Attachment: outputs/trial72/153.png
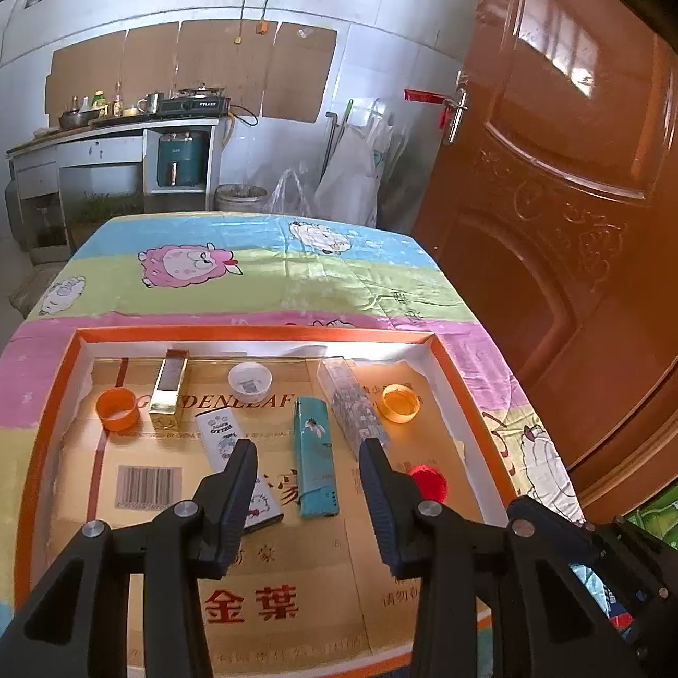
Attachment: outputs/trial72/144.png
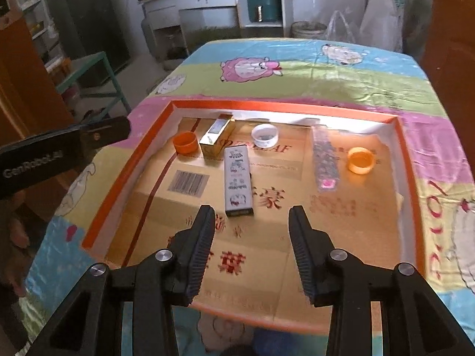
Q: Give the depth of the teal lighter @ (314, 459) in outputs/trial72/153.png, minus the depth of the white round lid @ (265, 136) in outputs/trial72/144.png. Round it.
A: -9 centimeters
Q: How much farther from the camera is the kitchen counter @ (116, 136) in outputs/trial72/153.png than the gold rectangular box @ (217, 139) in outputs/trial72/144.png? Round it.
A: 72 centimeters
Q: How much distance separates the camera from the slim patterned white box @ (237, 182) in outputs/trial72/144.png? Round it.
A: 21 centimeters
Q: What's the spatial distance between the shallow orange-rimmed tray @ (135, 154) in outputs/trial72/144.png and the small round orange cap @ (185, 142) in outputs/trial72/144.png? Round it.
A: 6 centimeters
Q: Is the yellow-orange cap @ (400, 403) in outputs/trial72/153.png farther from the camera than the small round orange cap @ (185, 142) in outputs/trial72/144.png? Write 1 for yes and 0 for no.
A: 0
